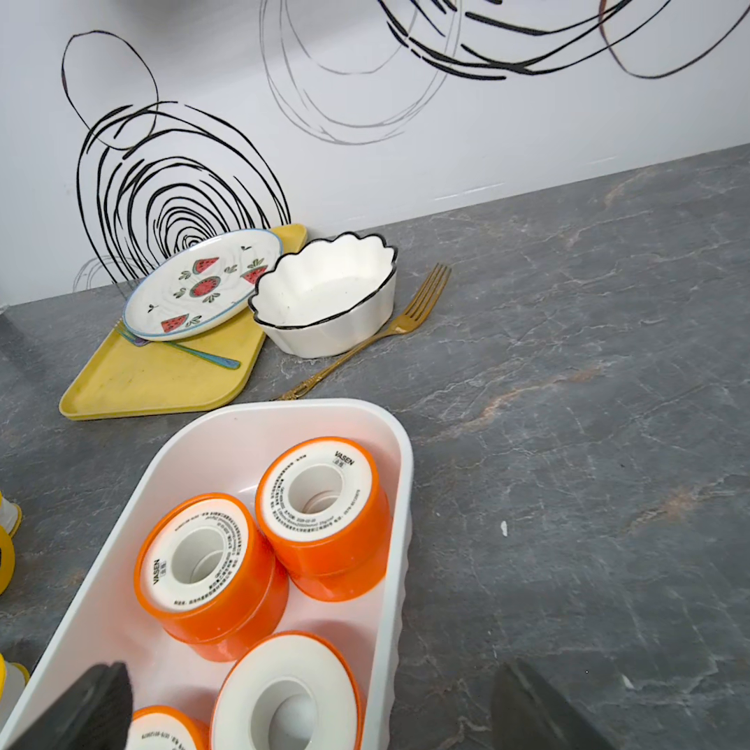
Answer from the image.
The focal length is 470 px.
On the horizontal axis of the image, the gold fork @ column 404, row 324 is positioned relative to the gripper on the right.
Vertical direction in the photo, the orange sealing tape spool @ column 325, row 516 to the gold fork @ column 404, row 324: up.
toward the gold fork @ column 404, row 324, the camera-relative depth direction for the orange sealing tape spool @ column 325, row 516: farther
